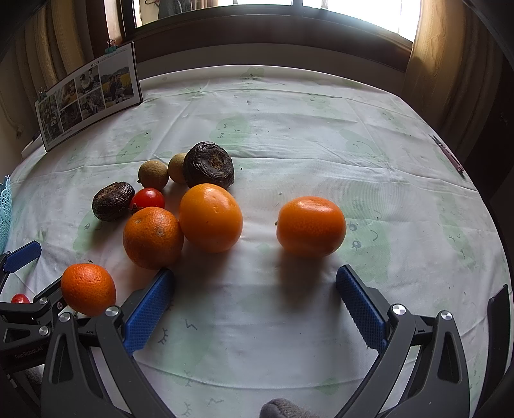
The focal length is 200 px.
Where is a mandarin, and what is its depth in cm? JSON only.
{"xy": [311, 225], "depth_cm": 10.1}
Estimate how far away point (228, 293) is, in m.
0.11
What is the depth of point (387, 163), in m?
0.18
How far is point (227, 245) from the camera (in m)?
0.11
